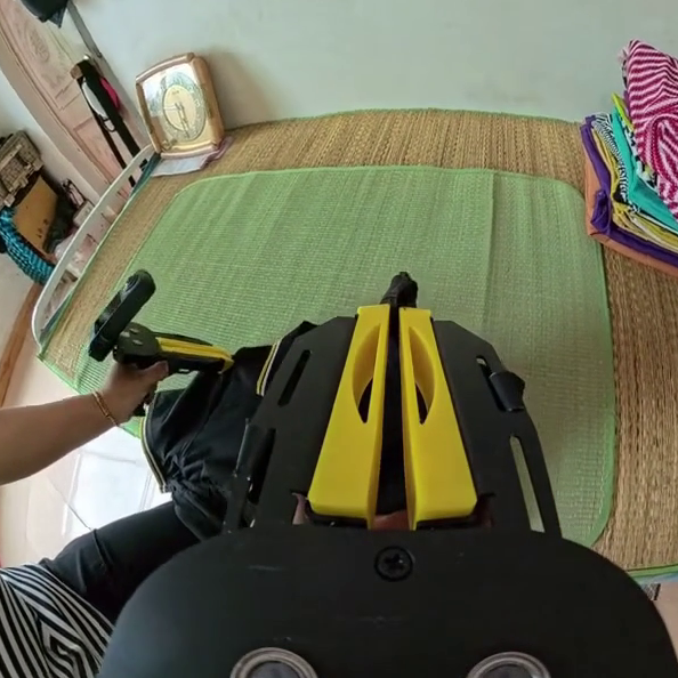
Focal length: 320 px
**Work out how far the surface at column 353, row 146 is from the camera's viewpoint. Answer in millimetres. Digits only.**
1000

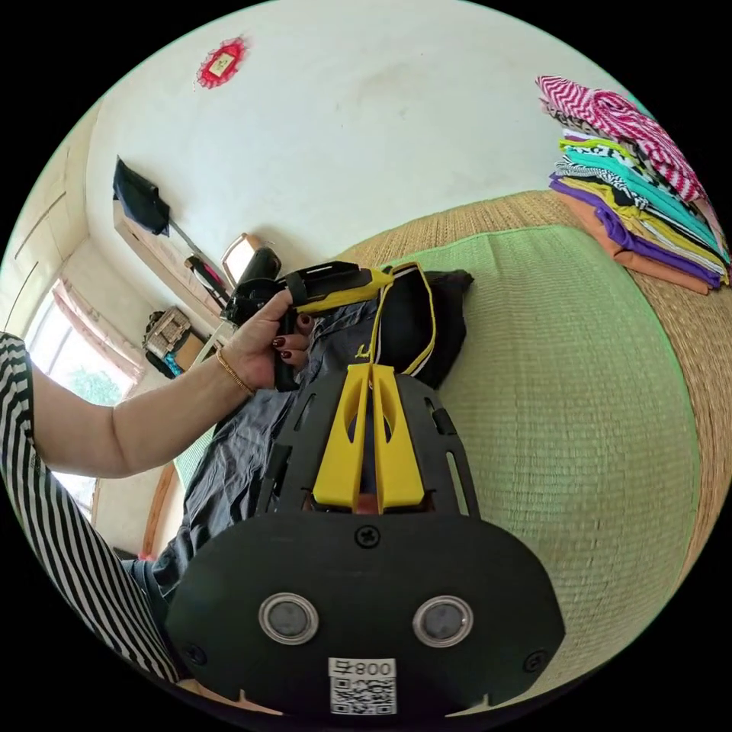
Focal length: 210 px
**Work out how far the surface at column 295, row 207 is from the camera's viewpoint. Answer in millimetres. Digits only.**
881

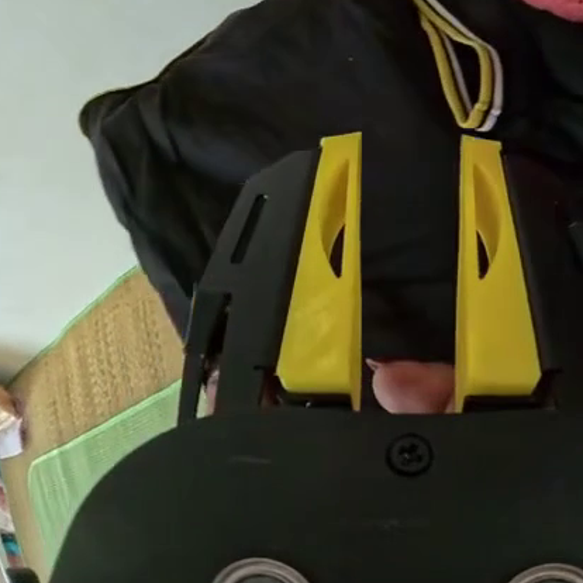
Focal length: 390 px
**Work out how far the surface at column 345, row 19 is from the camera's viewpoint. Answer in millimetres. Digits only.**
311

